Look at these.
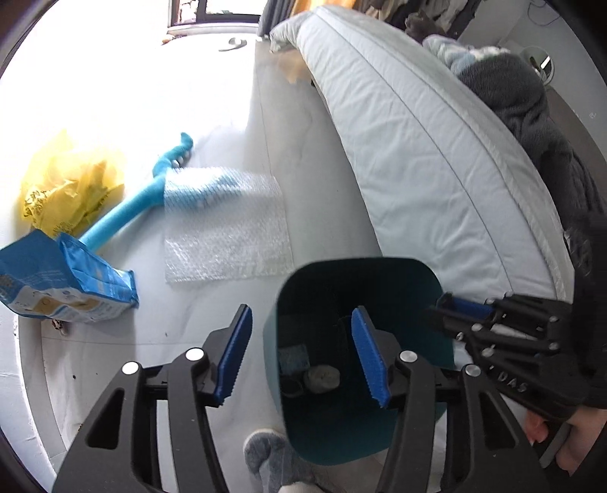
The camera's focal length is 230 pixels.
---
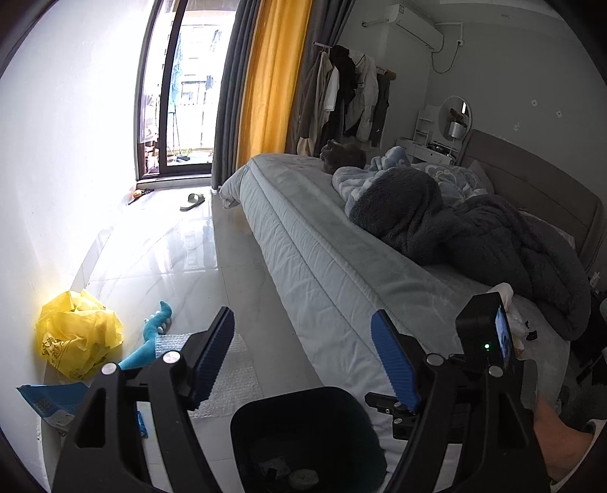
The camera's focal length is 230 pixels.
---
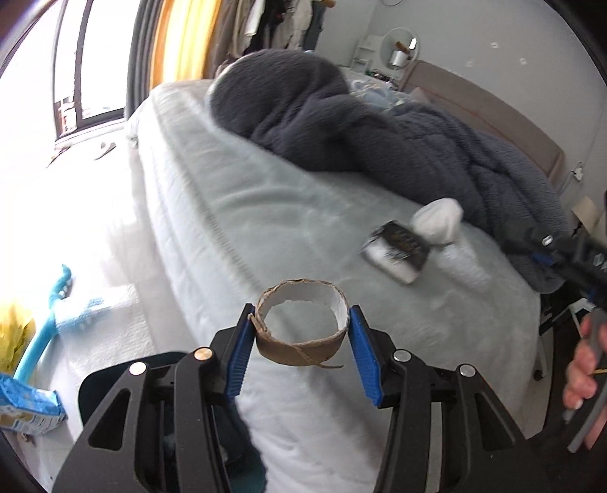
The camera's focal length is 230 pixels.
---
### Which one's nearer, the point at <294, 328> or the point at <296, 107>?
The point at <294, 328>

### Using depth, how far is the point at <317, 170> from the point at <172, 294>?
52.9 centimeters

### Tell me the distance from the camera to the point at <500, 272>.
28.2 centimeters

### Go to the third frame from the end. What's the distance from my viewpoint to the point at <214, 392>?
6.3 centimeters

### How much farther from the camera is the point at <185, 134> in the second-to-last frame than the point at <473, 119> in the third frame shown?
52.0 centimeters

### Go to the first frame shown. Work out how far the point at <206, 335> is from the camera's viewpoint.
42.9 centimeters

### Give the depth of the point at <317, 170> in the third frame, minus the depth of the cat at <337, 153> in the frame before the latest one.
-58.5 centimeters

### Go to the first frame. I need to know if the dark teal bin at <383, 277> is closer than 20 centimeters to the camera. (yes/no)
No

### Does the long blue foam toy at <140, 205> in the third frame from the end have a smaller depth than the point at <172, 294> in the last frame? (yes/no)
Yes

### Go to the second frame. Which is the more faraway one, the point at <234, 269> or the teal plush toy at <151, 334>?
The point at <234, 269>

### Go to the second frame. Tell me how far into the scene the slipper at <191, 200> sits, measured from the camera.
155.2 centimeters

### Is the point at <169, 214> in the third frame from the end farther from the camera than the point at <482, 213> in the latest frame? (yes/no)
Yes

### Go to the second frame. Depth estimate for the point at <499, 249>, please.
43.8 centimeters

